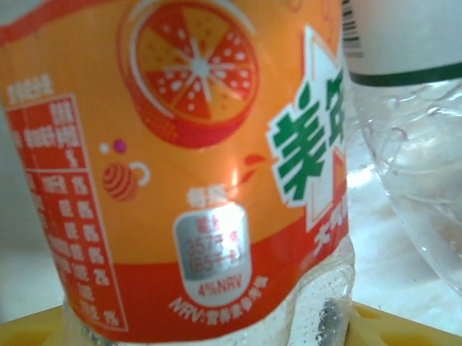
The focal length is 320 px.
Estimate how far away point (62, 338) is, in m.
0.066
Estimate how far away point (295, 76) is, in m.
0.041
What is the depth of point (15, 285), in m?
0.114
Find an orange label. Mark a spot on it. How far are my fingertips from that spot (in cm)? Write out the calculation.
Where the fingertips would meet: pixel (218, 314), depth ≈ 9.4 cm
Orange label: pixel (197, 162), depth ≈ 4.0 cm
Forward = object depth - fingertip depth = 4.0 - 9.4 = -5.4 cm
Right of the fingertips ≈ -0.3 cm
Down from the fingertips ≈ -3.9 cm
Straight-line distance = sqrt(forward^2 + right^2 + down^2) = sqrt((-5.4)^2 + (-0.3)^2 + (-3.9)^2) = 6.7 cm
